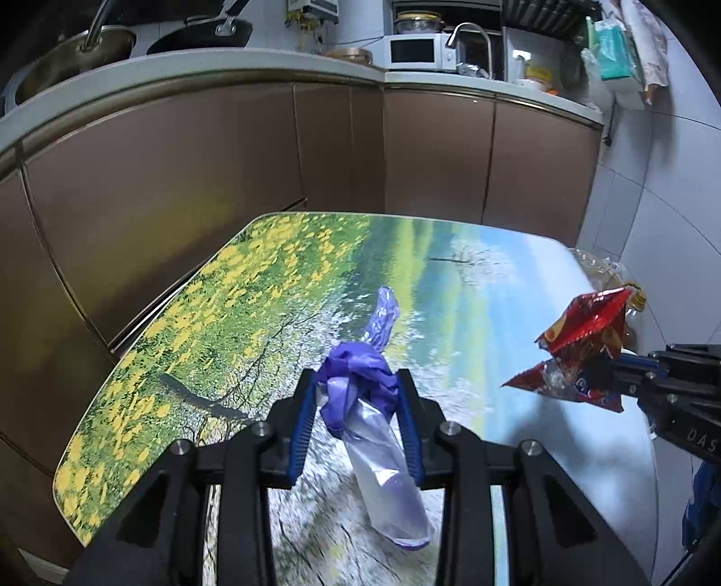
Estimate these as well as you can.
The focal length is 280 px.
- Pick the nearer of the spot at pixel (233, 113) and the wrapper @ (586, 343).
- Should be the wrapper @ (586, 343).
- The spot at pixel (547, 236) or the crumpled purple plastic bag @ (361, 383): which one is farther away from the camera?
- The spot at pixel (547, 236) is the more distant one.
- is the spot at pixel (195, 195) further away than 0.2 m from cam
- Yes.
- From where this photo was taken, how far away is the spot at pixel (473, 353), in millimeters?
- The camera is 234 mm from the spot at pixel (473, 353).
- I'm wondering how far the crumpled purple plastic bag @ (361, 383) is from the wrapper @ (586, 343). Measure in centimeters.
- About 13.3 cm, straight-line.
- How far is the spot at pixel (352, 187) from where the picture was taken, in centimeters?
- 89.0 cm, roughly.
